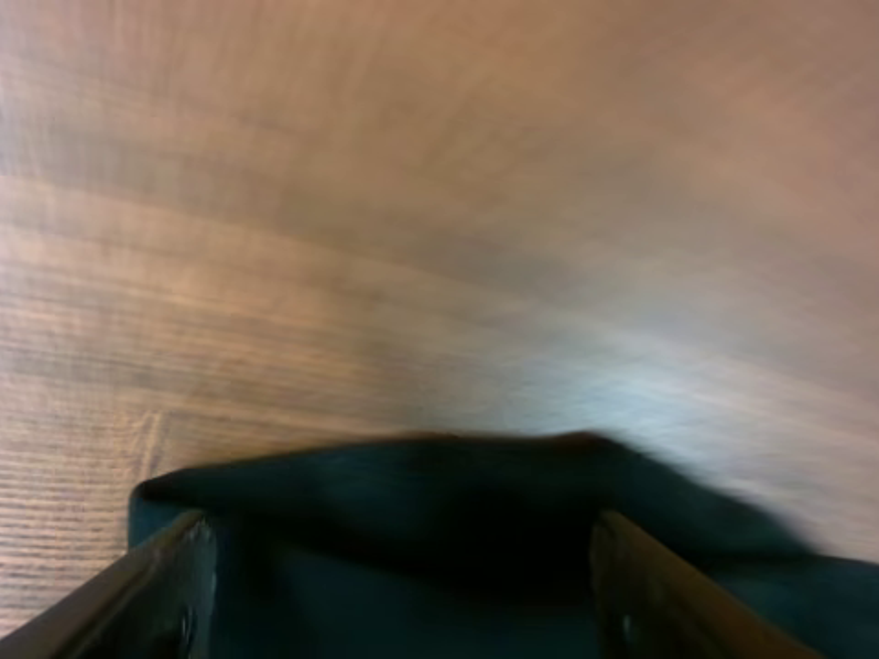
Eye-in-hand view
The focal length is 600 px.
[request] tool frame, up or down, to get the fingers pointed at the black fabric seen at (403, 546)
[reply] down
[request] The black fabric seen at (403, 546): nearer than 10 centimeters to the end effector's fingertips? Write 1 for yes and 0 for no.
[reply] 1
